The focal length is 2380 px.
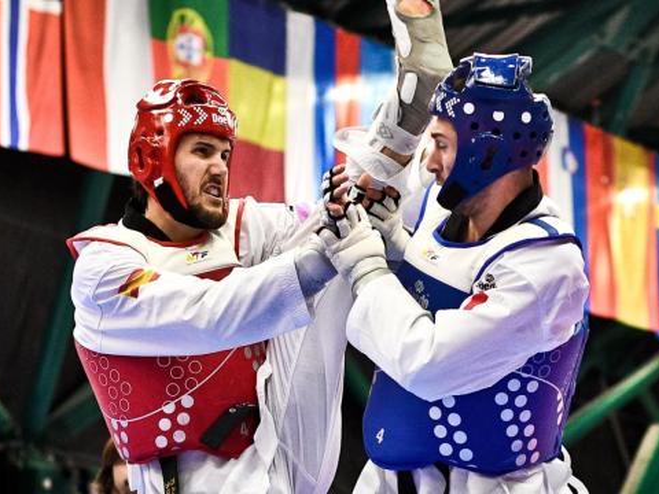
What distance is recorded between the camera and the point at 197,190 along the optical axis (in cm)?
727

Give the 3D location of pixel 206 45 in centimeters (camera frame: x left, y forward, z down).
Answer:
(82, 1580, -134)

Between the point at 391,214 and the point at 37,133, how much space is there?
7.16 m

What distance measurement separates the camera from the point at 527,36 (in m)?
22.5

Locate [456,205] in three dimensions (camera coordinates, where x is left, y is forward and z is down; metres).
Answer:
(-0.36, 6.72, -0.12)

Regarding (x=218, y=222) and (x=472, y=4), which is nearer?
(x=218, y=222)

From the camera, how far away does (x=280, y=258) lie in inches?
260

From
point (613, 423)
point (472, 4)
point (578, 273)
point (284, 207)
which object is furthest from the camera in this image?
point (613, 423)

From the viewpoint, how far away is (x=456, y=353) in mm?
6149

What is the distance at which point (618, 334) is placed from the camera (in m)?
25.9

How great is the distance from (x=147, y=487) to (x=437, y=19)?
1.66m

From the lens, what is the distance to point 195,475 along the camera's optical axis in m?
6.93

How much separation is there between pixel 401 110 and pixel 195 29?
873cm

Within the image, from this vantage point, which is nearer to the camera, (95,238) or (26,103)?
(95,238)

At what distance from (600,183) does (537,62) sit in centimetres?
162

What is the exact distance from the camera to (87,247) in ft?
23.5

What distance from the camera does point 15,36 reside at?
1403 cm

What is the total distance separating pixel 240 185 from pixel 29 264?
1.96 m

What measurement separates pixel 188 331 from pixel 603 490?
765 inches

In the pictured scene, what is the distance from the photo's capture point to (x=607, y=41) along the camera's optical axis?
2173cm

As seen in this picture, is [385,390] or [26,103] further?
[26,103]

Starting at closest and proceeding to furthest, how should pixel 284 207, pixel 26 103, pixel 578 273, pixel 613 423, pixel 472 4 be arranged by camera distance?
pixel 578 273, pixel 284 207, pixel 26 103, pixel 472 4, pixel 613 423

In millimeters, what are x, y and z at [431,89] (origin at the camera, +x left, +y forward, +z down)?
(-307, 7125, -472)
